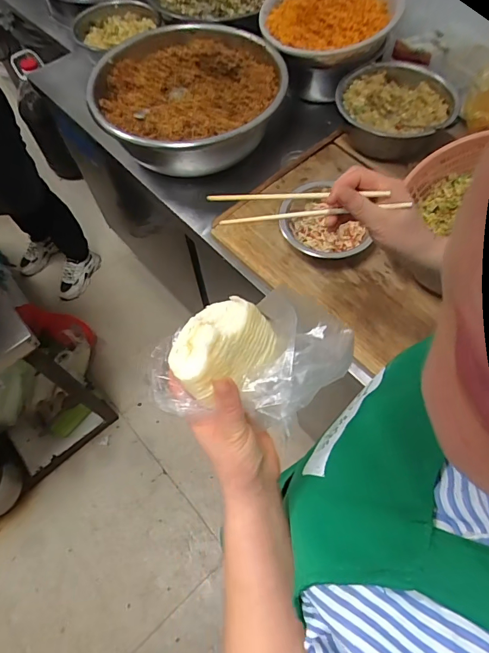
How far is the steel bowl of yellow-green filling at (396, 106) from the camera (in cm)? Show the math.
Opposite edges: (336, 105), (459, 105)
Real span ≈ 27.7 cm
Span in the image = 459 - 336 = 123 px
Focal length ≈ 410 px
Depth = focal length * real span / span in the image = 410 * 27.7 / 123 = 92.3 cm
